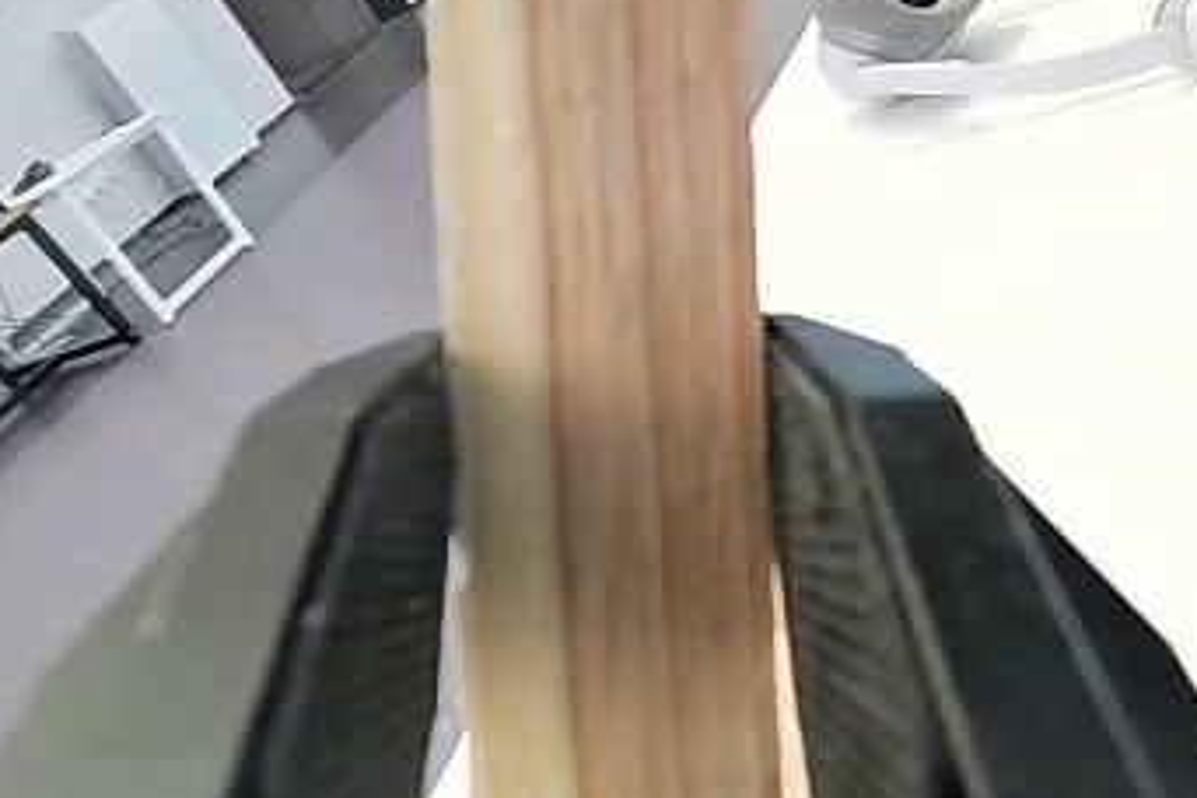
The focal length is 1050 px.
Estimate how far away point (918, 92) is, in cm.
69.4
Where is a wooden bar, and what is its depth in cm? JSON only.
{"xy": [589, 1], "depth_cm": 8.8}
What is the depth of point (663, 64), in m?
0.088
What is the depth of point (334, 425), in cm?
7.4
